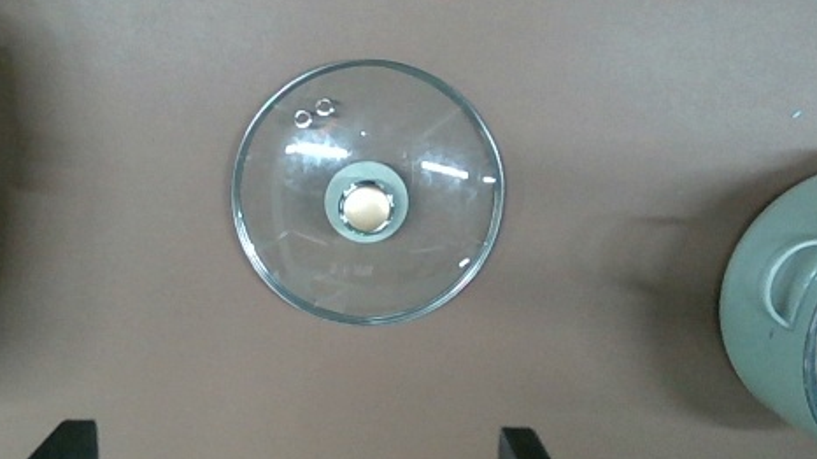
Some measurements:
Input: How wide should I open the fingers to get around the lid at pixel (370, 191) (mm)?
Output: 239 millimetres
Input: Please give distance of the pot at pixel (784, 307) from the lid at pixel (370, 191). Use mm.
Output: 325 millimetres
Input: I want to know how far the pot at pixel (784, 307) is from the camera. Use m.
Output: 0.506 metres
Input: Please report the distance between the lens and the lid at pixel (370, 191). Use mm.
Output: 556 millimetres
